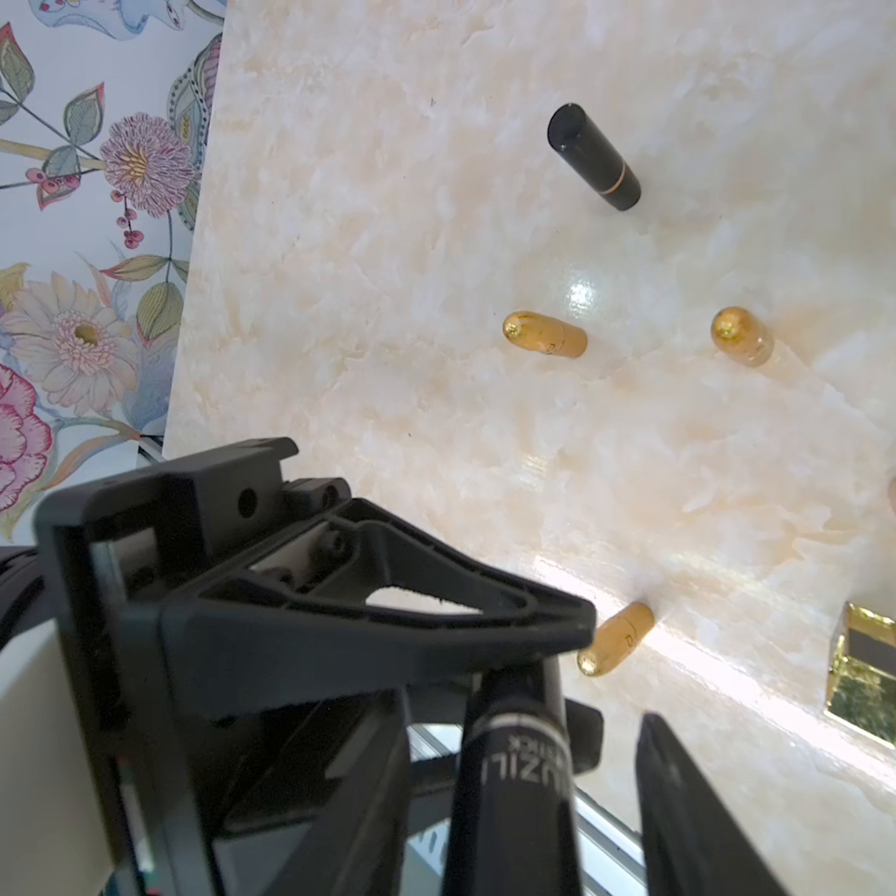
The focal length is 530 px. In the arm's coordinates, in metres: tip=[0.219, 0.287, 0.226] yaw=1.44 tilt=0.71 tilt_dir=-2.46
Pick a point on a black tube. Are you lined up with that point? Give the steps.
Black tube: pixel (577, 139)
Going straight down, the gripper lands at: (524, 752)
Gap right in the image ≈ -0.054 m (measured in the arm's xy plane; from this camera angle, the point appears right of the landing spot)
Gap up in the image ≈ 0.181 m
Image right, in the arm's axes = (cos(yaw), sin(yaw)) = (cos(1.44), sin(1.44)) = (0.130, 0.991)
Image up, in the arm's axes = (-sin(yaw), cos(yaw)) = (-0.991, 0.130)
Move = gap right × image right + gap up × image up = -0.054 × (0.130, 0.991) + 0.181 × (-0.991, 0.130) = (-0.186, -0.030) m
New position = tip + move = (0.219, 0.287) + (-0.186, -0.030) = (0.033, 0.257) m
Length of the move = √((-0.186)² + (-0.030)²) = 0.188 m
Lined up (within 0.02 m)? 0.188 ≥ 0.02, so no
